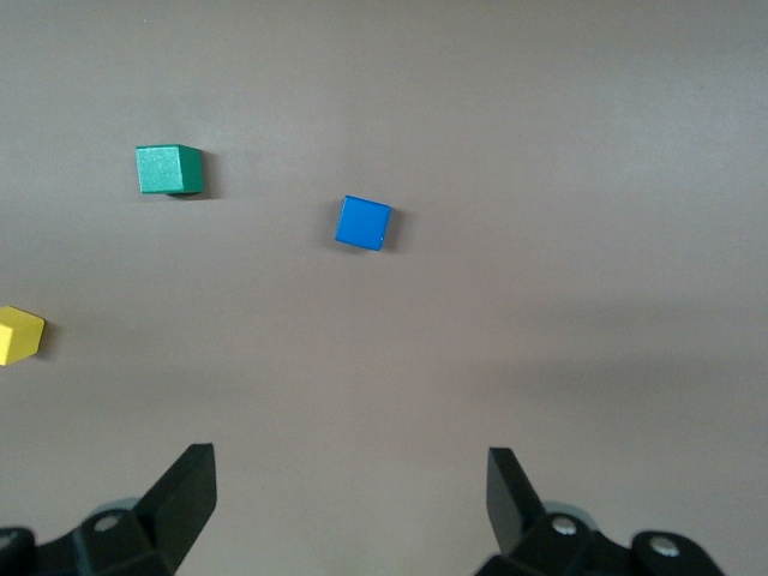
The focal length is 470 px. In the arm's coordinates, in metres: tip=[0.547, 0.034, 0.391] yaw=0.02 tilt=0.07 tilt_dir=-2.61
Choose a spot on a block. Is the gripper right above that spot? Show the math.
Block: at (364, 219)
Where the gripper would land: (395, 289)
Error right in the image ≈ -0.028 m
Error up in the image ≈ 0.084 m
Image right, in the arm's axes = (cos(yaw), sin(yaw)) = (cos(0.02), sin(0.02)) = (1.000, 0.020)
Image up, in the arm's axes = (-sin(yaw), cos(yaw)) = (-0.020, 1.000)
Move = error right × image right + error up × image up = -0.028 × (1.000, 0.020) + 0.084 × (-0.020, 1.000) = (-0.030, 0.083) m
Goal = tip + move = (0.547, 0.034) + (-0.030, 0.083) = (0.517, 0.117) m
Length of the move = √((-0.030)² + 0.083²) = 0.088 m
Lined up (within 0.02 m)? 0.088 ≥ 0.02, so no
